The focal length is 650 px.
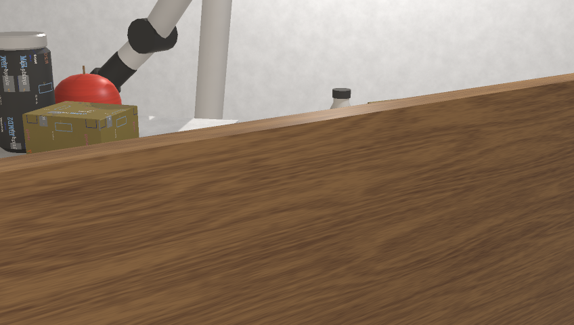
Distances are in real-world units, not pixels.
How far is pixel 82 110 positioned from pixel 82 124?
0.039 metres

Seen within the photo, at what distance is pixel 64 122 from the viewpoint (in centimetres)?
65.4

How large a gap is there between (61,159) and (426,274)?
0.805ft

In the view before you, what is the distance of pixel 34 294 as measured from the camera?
0.263 metres

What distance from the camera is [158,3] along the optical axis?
44.70 inches

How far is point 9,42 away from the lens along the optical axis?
68.8cm

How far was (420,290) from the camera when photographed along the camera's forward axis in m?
0.414

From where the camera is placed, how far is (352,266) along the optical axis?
0.372m

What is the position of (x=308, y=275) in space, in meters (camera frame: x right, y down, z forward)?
(0.012, 0.061, 0.352)

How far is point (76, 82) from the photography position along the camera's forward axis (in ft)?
2.488

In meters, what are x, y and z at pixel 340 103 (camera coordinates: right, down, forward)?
(0.087, -0.095, 1.058)

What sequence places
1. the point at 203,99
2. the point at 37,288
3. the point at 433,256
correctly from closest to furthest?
1. the point at 37,288
2. the point at 433,256
3. the point at 203,99

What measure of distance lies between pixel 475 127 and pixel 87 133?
0.397m

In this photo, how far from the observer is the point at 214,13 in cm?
103.8

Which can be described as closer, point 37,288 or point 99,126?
point 37,288

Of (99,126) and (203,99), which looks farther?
(203,99)

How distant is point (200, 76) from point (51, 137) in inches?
17.41

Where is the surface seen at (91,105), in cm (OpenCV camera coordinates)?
(-21.3, -6.2, 71.1)

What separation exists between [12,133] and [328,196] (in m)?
0.489

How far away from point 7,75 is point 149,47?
0.492 metres

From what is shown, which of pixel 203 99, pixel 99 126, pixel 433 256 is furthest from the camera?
pixel 203 99

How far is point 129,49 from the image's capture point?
1.192m
